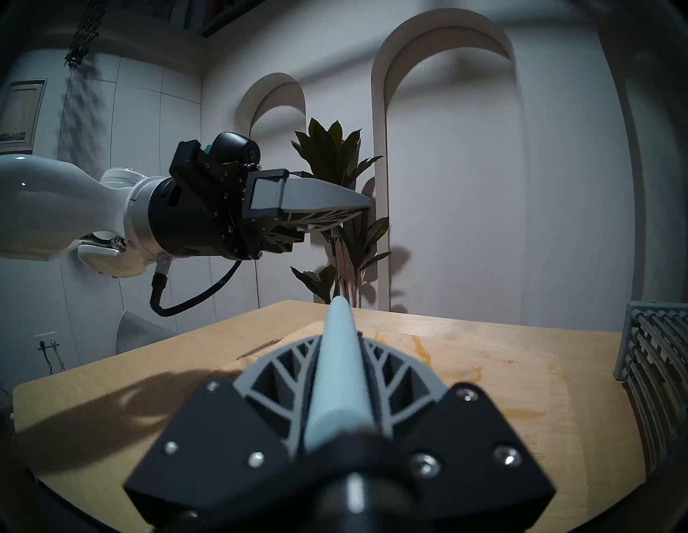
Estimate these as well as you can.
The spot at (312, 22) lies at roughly 1.58 m from the camera.
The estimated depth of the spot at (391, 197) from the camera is 1.68 m.
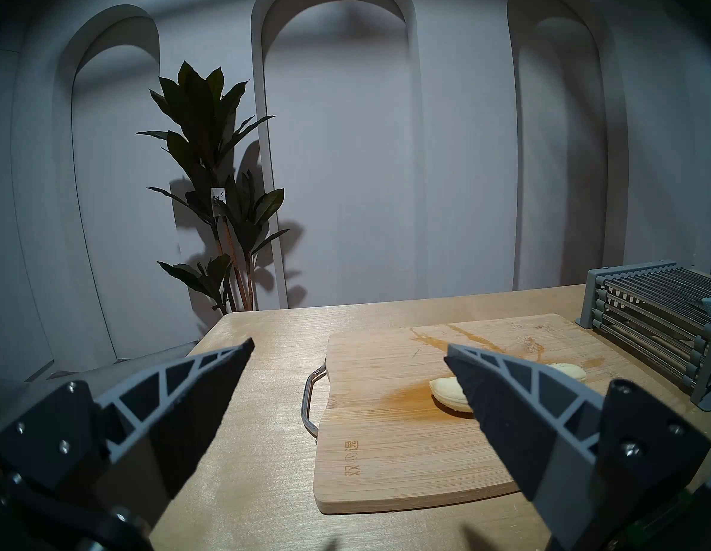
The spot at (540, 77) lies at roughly 1.46 m from the camera.
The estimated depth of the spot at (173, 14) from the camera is 1.13 m.
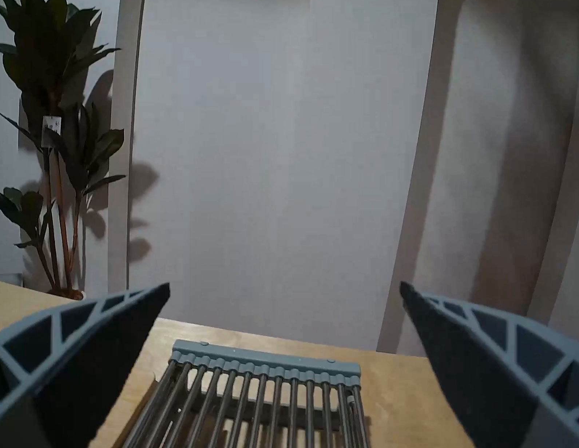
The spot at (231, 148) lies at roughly 1.64 m from the camera.
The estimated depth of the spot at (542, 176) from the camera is 1.57 m.
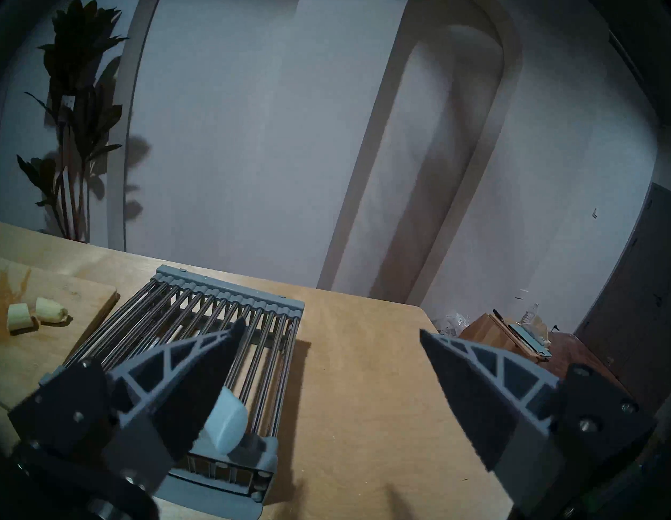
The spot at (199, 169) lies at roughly 1.44 m from the camera.
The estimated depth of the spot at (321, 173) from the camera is 1.38 m.
